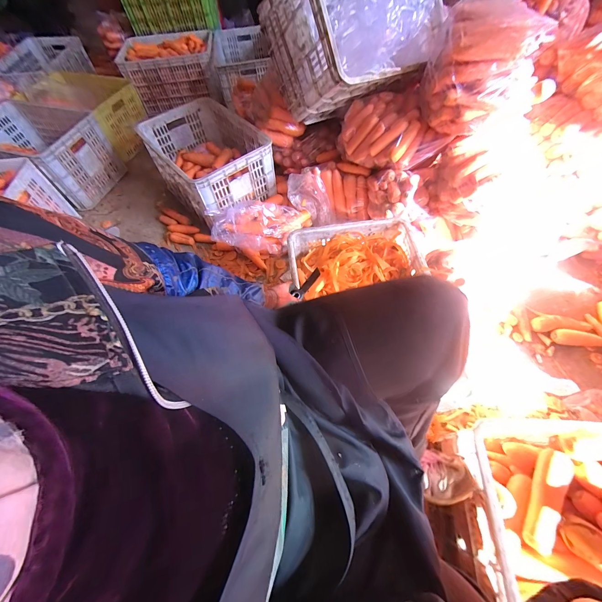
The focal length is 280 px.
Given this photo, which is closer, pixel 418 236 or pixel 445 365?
pixel 445 365

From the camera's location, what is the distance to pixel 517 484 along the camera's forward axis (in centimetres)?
56.7

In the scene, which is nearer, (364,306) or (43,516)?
(43,516)

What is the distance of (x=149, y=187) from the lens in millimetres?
1459

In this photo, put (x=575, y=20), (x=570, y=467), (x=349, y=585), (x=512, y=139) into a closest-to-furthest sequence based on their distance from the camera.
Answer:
(x=349, y=585) < (x=570, y=467) < (x=512, y=139) < (x=575, y=20)

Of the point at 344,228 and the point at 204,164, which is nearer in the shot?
the point at 344,228

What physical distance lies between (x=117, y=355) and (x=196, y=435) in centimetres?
7.4

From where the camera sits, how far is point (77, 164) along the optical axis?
1.241 m

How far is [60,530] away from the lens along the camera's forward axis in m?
0.115

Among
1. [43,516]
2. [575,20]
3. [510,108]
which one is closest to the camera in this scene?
[43,516]

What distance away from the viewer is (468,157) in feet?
2.684

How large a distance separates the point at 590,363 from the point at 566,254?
41.4 cm

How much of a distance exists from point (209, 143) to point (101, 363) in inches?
57.74

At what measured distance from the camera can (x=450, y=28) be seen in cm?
70.3

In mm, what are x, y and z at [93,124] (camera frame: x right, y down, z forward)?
(-933, -797, 1256)

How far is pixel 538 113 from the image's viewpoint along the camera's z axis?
98.3 centimetres

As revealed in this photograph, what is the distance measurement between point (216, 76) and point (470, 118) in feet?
4.735

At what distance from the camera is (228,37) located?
165.2cm

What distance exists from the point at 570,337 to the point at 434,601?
3.216 ft

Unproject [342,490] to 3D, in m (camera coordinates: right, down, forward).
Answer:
(0.046, 0.210, 0.309)

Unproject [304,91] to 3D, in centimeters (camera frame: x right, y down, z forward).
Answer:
(1.1, -65.1, 86.5)

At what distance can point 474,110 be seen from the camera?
76.9cm

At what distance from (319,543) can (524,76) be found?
1.139 m
